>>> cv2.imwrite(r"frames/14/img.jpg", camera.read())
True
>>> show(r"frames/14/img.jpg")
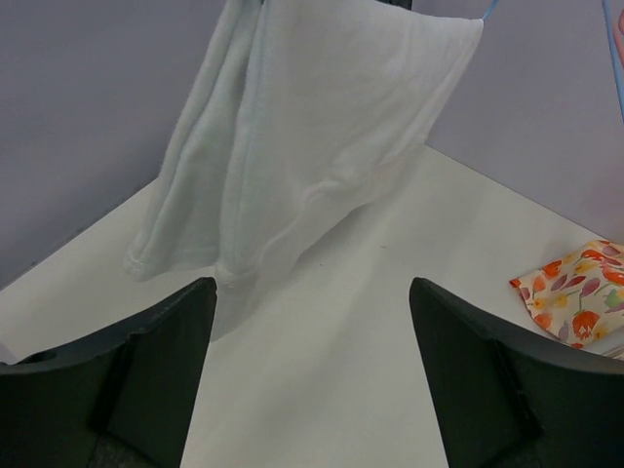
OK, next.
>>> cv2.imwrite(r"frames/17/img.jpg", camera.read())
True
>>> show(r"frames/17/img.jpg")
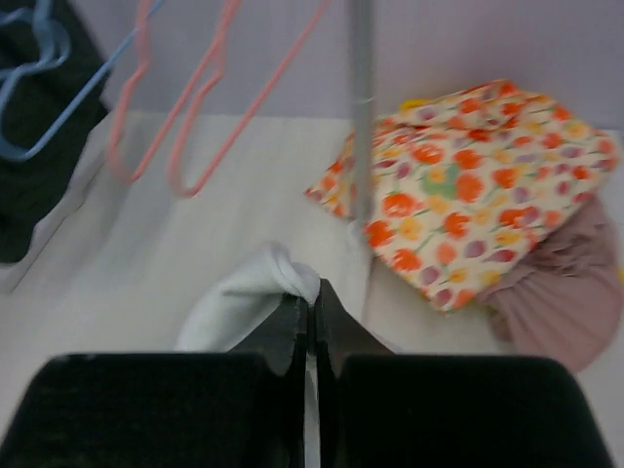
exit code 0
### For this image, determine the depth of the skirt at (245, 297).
135 mm

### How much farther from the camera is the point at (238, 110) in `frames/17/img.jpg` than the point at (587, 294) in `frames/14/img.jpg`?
259 mm

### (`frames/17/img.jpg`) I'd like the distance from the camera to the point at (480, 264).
433 mm

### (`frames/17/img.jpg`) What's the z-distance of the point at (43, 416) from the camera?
31 mm

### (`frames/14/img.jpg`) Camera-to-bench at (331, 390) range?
478 mm

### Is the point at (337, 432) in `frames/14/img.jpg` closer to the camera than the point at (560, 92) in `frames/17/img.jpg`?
yes

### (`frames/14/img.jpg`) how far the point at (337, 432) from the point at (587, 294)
384 mm

